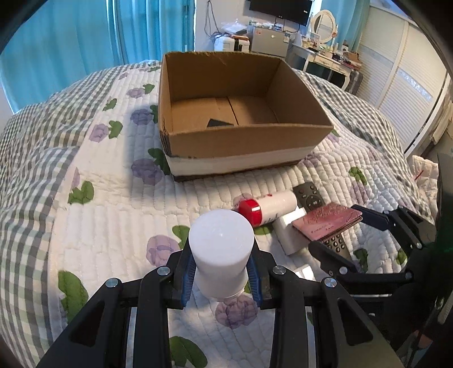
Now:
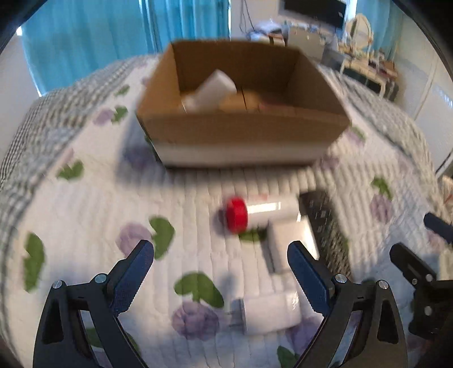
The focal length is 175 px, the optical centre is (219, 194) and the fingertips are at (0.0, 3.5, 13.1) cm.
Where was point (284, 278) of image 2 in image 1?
[293, 259]
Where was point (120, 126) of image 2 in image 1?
[119, 140]
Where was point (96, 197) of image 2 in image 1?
[115, 217]
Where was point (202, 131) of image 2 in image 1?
[218, 145]
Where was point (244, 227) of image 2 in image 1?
[259, 223]
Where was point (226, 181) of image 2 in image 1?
[232, 185]
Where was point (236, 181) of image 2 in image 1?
[240, 184]
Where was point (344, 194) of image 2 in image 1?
[328, 184]
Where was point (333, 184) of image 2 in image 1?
[318, 177]
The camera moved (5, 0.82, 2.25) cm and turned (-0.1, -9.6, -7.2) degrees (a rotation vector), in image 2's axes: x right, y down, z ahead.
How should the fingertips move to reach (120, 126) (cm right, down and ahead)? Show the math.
Same point in image 1: (119, 140)
Lens distortion: too large to triangulate
Depth ≈ 21.7 cm
Right of the camera ≈ -14.9 cm
Down from the camera ≈ -10.2 cm
From the fingertips = (right, down, depth) − fingertips = (-14.9, -10.2, 21.7) − (0.0, 3.5, 13.1) = (-14.9, -13.7, 8.6) cm
Between the fingers? no
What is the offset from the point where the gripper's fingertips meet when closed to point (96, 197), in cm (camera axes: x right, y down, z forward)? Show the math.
Same point in image 1: (115, 217)
Lens distortion: too large to triangulate
Depth ≈ 15.7 cm
Right of the camera ≈ -13.5 cm
Down from the camera ≈ 0.3 cm
From the fingertips = (right, down, depth) − fingertips = (-13.5, 0.3, 15.7) − (0.0, 3.5, 13.1) = (-13.5, -3.2, 2.6) cm
Between the fingers? no
